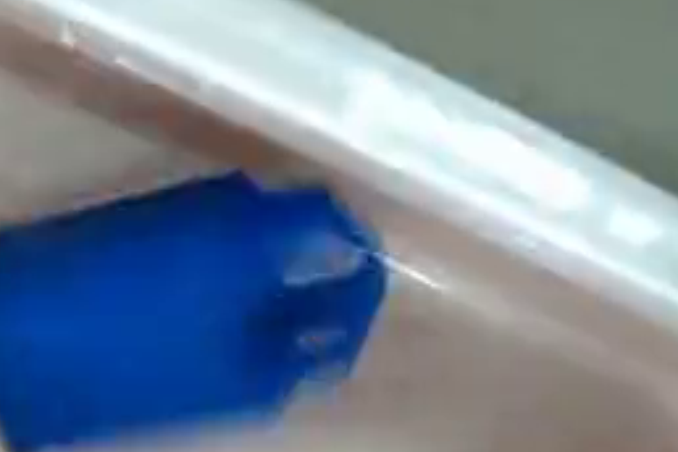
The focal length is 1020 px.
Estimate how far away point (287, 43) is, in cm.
13.2
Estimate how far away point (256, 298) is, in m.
0.25
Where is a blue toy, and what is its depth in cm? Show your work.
Position in the image: (172, 316)
Opposite edges: (142, 194), (202, 429)
Size in pixels = √((202 - 142)² + (429 - 194)²) = 243 px
Real size ≈ 6.1 cm
Distance = focal length × real size / size in pixels = 1020 × 6.1 / 243 = 25.6 cm
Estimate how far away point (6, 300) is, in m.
0.24
